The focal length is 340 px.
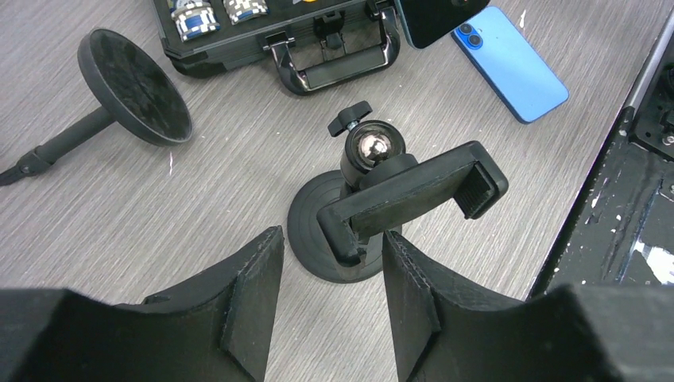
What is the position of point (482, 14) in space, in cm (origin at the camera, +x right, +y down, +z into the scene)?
(17.7, -21.5, 41.4)

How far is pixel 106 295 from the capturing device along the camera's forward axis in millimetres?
318

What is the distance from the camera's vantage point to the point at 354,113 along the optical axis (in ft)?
0.532

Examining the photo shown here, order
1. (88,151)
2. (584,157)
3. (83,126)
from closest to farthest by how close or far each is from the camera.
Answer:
(83,126) < (88,151) < (584,157)

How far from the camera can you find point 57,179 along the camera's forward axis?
34.3 cm

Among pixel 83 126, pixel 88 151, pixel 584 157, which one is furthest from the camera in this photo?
pixel 584 157

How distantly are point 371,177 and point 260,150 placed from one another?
0.245 m

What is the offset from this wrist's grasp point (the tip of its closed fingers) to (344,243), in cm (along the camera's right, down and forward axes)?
(0.6, 0.0, -2.6)

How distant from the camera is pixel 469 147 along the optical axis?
13.1 centimetres

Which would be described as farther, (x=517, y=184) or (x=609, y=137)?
(x=609, y=137)

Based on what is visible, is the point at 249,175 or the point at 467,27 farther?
the point at 467,27

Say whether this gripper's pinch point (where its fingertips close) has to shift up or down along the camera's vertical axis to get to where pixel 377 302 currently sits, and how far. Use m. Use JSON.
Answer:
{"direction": "down", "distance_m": 0.088}

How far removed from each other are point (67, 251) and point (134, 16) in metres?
0.271

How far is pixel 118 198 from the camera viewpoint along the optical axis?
13.45 inches

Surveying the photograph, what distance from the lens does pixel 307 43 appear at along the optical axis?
0.382 meters

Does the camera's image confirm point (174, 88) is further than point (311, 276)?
Yes

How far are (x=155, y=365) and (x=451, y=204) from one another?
13.46 inches

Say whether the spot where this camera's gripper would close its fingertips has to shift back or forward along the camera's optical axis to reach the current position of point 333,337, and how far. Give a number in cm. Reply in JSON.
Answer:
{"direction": "forward", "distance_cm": 17.2}

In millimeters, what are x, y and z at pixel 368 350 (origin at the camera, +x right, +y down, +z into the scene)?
(29, 148, 320)

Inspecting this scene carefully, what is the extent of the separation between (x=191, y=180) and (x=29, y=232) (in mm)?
159

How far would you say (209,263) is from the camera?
0.331 metres

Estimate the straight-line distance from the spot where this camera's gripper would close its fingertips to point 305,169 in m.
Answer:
0.217

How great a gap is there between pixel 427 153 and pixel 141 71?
0.295 metres

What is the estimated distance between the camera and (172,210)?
1.121ft

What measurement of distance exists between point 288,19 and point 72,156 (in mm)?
262

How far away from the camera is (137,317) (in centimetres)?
4.4

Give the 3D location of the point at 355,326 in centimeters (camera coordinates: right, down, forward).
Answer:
(1.8, 12.7, 32.4)
